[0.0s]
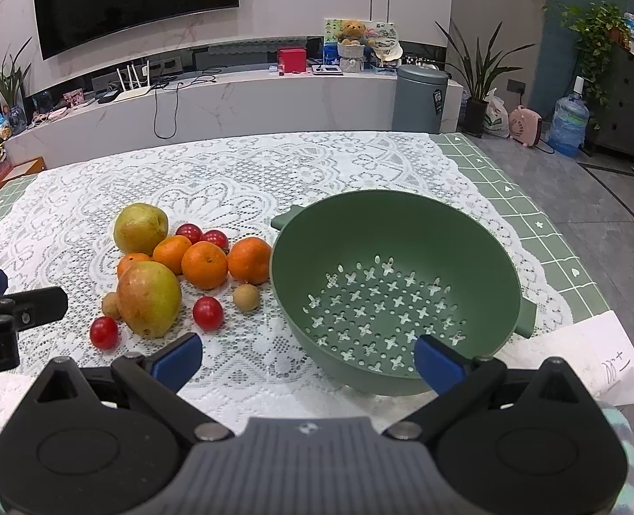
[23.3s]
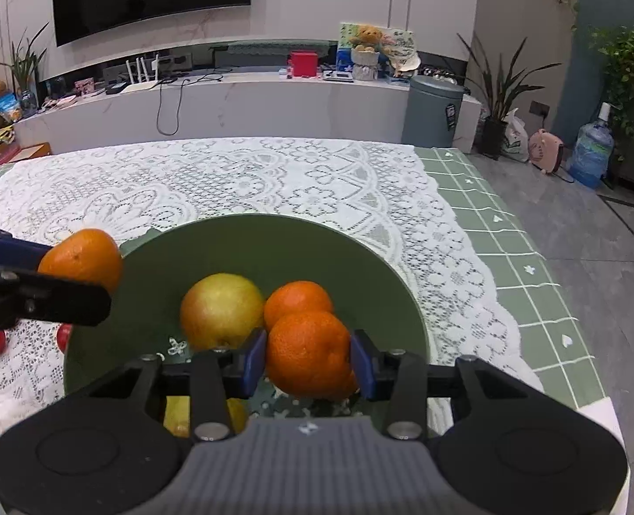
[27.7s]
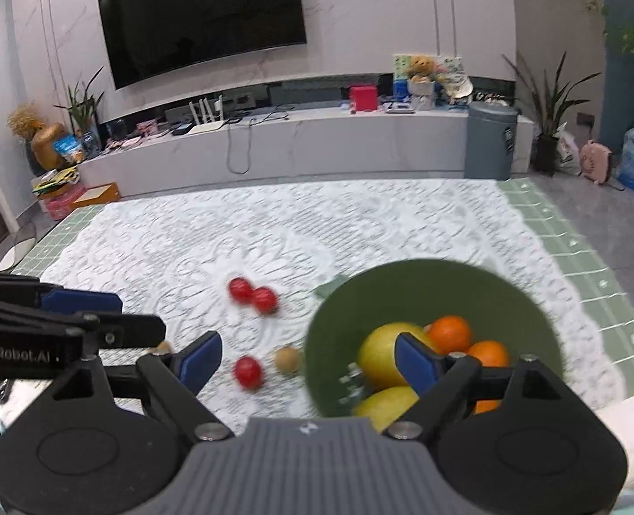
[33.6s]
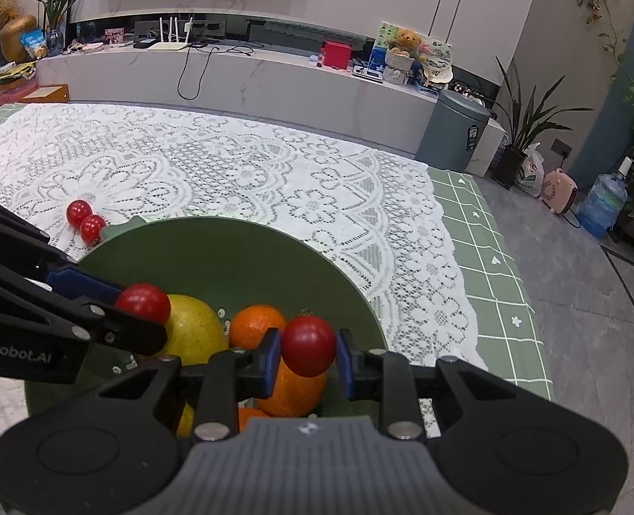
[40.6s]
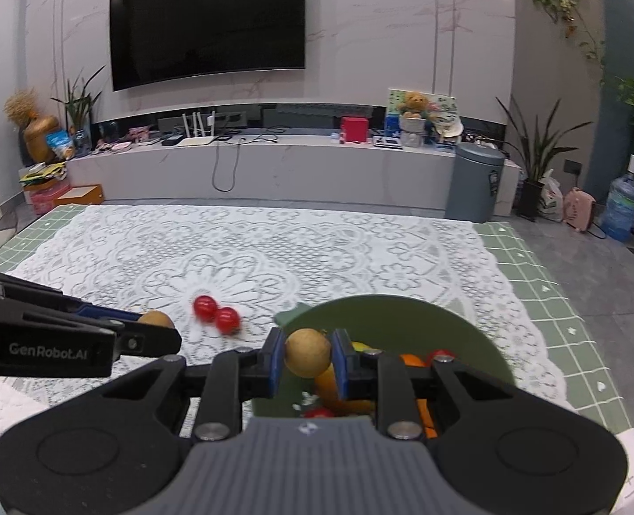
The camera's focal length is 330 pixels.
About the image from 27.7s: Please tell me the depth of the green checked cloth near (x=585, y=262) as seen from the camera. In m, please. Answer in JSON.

{"answer_m": 0.37}

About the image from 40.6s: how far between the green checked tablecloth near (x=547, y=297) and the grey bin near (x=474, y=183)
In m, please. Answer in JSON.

{"answer_m": 1.09}

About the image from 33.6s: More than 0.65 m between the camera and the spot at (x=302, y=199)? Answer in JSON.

{"answer": false}

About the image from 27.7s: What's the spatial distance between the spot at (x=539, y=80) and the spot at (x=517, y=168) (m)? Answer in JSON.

{"answer_m": 0.61}

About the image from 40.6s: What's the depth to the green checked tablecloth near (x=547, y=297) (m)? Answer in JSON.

{"answer_m": 0.41}

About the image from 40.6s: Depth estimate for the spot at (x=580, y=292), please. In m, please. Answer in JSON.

{"answer_m": 1.09}

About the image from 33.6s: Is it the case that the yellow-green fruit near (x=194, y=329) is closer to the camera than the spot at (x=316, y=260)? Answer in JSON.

{"answer": true}

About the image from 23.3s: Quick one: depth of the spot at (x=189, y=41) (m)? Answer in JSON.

{"answer_m": 1.39}

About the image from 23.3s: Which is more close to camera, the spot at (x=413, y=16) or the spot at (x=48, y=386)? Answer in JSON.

{"answer": "spot at (x=48, y=386)"}

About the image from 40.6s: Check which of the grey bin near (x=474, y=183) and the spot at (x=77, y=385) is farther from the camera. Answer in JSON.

{"answer": "grey bin near (x=474, y=183)"}

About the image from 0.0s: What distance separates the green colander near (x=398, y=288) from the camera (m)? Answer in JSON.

{"answer_m": 0.33}

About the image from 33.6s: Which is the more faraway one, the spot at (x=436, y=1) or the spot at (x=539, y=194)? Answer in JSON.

{"answer": "spot at (x=539, y=194)"}

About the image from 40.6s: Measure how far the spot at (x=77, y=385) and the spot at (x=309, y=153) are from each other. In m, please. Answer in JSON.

{"answer_m": 1.49}

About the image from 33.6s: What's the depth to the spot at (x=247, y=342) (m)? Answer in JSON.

{"answer_m": 0.21}

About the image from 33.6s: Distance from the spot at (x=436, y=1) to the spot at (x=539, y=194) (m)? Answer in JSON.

{"answer_m": 1.24}

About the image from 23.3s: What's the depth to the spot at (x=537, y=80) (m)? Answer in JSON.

{"answer_m": 1.51}

